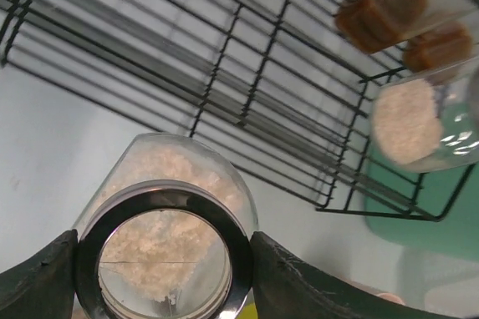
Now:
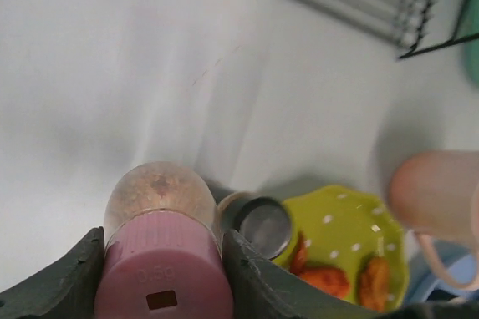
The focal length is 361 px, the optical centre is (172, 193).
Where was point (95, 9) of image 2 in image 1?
[103, 171]
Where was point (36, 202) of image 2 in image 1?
hidden
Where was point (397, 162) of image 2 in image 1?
hidden
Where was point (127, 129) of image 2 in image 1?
hidden
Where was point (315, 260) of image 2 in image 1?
out of view
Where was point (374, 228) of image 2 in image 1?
out of view
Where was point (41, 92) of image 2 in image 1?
[59, 225]
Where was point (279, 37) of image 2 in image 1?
hidden
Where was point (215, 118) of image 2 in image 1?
hidden
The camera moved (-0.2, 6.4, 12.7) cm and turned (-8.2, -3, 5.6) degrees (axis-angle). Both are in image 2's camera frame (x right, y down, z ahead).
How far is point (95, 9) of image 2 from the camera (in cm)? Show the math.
Same point in image 1: (103, 171)
Lens distortion: small
Without the rotation = (103, 171) rotated by (8.2, 3, -5.6) degrees = (117, 125)
Shift in y = 125 − 9 = 116 px
Pixels from centre = 125 − 193 = -68 px
Depth = (focal length × move down − pixels from centre × move ahead) ÷ shift = (361 × 6.4 − (-68) × 12.7) ÷ 116 = (2310.4 − (-863.6)) ÷ 116 = 3174 ÷ 116 = 27.4 cm
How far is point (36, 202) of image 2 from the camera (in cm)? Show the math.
Same point in image 1: hidden, so can't triangulate
Depth by eye ≈ 27.8 cm
